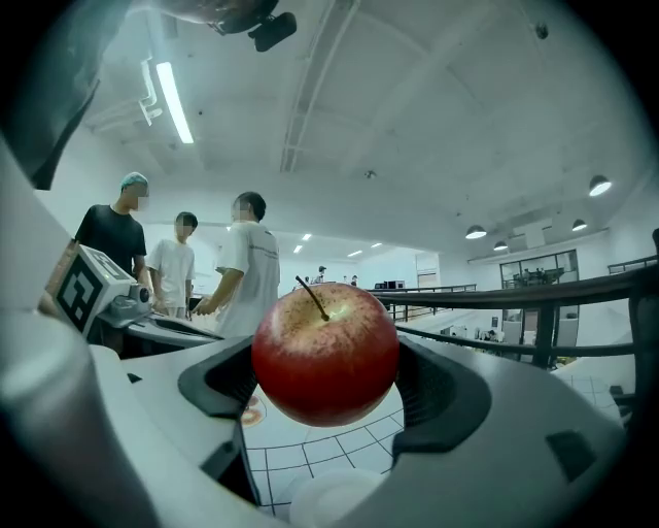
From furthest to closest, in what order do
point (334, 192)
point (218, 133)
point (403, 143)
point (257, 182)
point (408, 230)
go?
point (408, 230) > point (334, 192) > point (257, 182) > point (403, 143) > point (218, 133)

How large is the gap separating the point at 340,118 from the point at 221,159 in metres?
2.343

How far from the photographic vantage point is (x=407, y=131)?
1.979 m

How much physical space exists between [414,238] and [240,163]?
464.6cm

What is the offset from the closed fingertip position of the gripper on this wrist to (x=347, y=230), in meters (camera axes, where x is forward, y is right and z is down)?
(3.320, 0.439, -0.769)

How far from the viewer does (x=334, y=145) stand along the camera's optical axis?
2480 mm

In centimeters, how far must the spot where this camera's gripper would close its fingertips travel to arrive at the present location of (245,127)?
310.4

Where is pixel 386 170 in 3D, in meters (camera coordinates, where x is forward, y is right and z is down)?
(2.946, 1.253, -1.969)

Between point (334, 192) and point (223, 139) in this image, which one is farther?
point (334, 192)

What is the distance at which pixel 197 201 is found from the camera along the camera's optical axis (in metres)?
2.332

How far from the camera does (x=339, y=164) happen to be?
295.7 cm

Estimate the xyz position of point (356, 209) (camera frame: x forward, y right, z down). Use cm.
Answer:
(347.3, 66.2, -122.0)

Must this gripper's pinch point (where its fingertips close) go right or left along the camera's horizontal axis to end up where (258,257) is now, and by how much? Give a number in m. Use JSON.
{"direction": "left", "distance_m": 0.401}

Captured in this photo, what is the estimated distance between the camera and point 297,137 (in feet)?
7.157

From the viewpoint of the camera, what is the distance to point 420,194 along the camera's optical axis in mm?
3510

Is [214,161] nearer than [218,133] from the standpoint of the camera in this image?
No

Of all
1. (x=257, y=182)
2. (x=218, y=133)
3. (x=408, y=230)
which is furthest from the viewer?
(x=408, y=230)

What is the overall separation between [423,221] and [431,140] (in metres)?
2.487

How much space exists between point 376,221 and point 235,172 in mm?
3300

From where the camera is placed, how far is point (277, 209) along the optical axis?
2.920 m

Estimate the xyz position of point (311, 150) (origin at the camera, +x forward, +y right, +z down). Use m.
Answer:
(2.508, -0.310, -2.079)

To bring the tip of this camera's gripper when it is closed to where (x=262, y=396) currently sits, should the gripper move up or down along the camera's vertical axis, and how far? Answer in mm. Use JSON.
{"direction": "down", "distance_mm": 316}

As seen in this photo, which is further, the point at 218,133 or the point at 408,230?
the point at 408,230

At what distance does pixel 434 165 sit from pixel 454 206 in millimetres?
1648

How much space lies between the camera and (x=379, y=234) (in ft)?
12.115

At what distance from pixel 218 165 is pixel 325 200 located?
2.369 meters

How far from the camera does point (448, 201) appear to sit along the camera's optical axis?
3.389 metres
